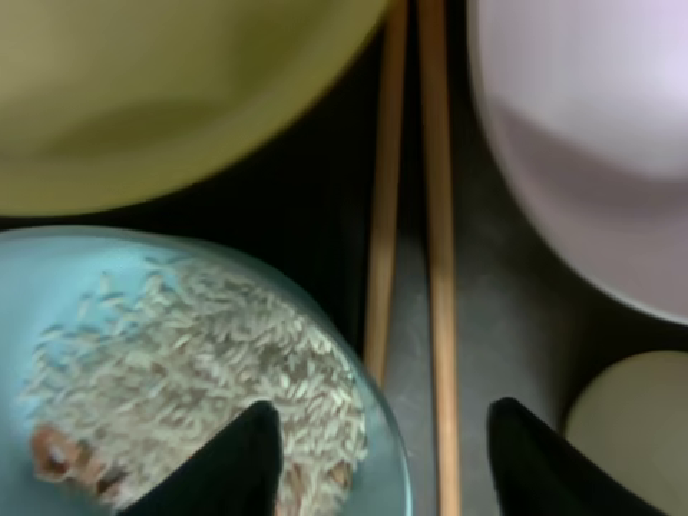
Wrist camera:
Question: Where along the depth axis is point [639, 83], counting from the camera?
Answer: 117 mm

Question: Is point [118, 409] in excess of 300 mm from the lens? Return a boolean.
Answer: false

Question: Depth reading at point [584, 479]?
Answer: 59 mm

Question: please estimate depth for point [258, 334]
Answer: 123 mm

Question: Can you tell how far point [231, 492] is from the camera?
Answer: 73 mm

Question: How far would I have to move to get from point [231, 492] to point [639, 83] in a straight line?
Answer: 134 mm

